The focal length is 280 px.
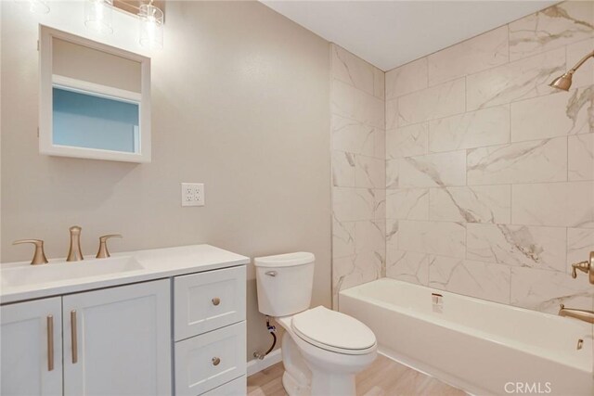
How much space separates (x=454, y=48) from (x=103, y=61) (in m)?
2.53

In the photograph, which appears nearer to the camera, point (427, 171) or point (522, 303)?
point (522, 303)

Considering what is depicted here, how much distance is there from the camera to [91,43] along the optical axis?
1.20 metres

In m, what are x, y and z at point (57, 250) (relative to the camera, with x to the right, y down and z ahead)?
(-1.03, 0.23, 1.18)

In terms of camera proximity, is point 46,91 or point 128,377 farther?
point 46,91

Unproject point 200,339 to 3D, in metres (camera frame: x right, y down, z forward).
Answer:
(-0.38, 0.56, 1.09)

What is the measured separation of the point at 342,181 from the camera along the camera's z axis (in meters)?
2.37

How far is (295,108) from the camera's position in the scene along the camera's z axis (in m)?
2.07

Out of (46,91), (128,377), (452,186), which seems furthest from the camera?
(452,186)

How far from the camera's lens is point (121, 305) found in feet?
3.00

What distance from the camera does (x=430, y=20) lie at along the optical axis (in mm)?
2027

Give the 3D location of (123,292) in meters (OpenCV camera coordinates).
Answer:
(-0.57, 0.31, 0.92)

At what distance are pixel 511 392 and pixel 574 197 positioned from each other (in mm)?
1266

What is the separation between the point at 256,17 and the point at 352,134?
3.84 feet

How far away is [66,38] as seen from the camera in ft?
3.76

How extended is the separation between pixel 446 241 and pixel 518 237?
49cm

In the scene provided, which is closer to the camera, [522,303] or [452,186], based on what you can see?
[522,303]

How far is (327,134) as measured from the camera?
7.48 ft

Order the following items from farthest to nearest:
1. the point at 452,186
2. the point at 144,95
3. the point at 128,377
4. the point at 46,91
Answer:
the point at 452,186 → the point at 144,95 → the point at 46,91 → the point at 128,377

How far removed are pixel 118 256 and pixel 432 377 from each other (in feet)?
6.53

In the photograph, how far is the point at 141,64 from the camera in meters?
1.34

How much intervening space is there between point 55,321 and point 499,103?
2791 mm

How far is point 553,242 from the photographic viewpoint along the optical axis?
6.07 feet
